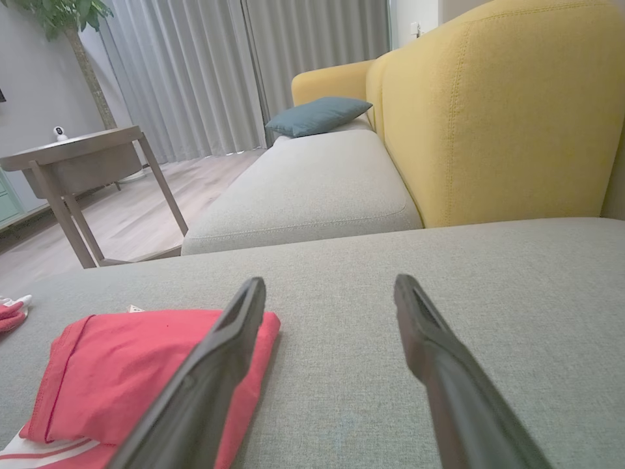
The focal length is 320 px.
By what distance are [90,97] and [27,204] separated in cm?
162.1

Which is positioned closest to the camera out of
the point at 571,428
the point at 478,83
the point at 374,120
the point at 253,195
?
the point at 571,428

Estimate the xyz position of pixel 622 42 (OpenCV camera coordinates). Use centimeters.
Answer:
(46.7, -29.2, 46.2)

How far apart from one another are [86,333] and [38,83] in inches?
138.76

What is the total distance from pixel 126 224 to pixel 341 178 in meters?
1.788

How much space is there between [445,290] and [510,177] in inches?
13.14

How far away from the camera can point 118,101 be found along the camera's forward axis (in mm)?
3770

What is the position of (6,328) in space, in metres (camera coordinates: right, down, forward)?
(-0.415, 0.127, 0.426)

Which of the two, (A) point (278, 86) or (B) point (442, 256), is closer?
(B) point (442, 256)

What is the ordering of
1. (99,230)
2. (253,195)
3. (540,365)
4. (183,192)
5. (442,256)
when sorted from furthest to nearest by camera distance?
1. (183,192)
2. (99,230)
3. (253,195)
4. (442,256)
5. (540,365)

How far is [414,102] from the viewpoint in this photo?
0.756 m

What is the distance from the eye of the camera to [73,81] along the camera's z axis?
10.327 feet

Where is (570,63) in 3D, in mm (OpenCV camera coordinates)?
(389, -259, 474)

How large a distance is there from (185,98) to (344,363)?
163.91 inches

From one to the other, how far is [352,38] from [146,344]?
3.811 meters

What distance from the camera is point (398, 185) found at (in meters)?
0.810

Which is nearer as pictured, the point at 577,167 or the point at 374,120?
the point at 577,167

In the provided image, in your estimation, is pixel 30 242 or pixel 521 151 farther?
pixel 30 242

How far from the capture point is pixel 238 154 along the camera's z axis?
12.424ft

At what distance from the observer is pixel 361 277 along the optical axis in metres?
0.384

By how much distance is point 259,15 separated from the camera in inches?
133.72

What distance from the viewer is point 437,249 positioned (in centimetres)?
42.1

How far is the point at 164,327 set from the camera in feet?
0.941
